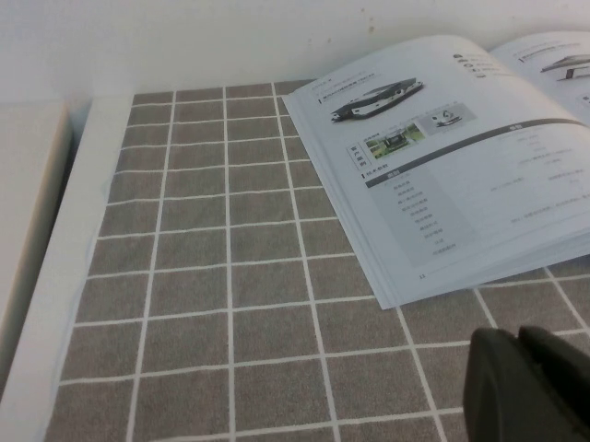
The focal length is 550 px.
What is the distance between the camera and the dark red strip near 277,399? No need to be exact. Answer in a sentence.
This image doesn't seem to have a dark red strip in it.
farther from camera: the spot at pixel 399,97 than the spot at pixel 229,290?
yes
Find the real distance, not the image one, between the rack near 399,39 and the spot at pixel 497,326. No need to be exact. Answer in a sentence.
I can't see the rack here.
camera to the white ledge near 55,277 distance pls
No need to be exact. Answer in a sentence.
The white ledge near 55,277 appears at a camera distance of 37 cm.
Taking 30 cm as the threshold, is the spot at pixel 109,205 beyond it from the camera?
yes
